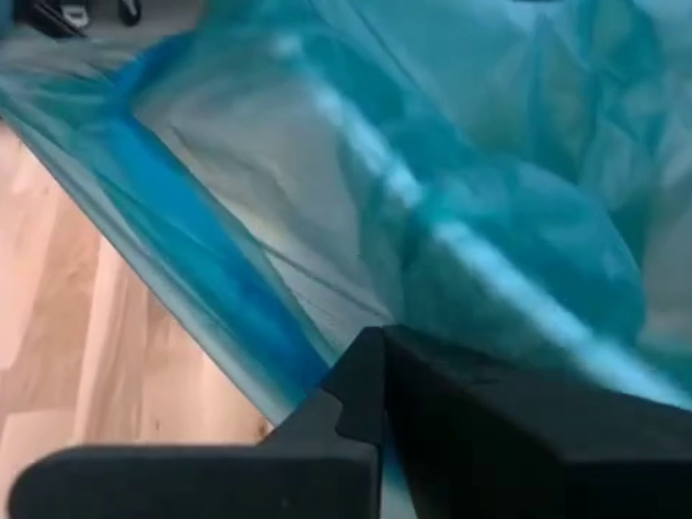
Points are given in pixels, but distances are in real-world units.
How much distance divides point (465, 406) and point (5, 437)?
0.36 metres

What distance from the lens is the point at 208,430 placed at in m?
0.33

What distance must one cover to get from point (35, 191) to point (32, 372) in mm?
199

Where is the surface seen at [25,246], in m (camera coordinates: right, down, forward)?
(-0.284, -0.011, 0.405)

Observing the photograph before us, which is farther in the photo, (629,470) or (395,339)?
(395,339)

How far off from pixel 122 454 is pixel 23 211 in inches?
19.29

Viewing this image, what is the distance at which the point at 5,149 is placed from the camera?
476 mm

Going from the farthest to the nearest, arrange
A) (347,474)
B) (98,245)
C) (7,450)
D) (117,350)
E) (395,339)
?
(98,245) > (117,350) > (7,450) > (395,339) > (347,474)

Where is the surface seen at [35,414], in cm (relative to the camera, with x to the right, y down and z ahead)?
(-21.6, 10.8, 31.7)

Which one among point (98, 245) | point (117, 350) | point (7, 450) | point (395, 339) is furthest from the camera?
point (98, 245)

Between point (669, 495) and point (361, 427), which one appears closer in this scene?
point (669, 495)

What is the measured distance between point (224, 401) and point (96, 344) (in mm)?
111

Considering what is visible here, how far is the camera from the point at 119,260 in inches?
16.10

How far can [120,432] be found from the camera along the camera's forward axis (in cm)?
31.8

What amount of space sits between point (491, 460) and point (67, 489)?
0.133ft

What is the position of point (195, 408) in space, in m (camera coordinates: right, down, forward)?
(-0.109, 0.108, 0.337)

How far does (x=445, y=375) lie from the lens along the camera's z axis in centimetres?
7.2

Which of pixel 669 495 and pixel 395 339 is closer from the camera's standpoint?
pixel 669 495

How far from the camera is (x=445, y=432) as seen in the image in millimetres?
65

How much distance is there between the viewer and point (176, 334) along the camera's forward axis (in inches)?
14.66

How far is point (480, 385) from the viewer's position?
0.07 metres

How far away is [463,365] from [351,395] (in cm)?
2.1

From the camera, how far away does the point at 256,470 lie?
0.04 m
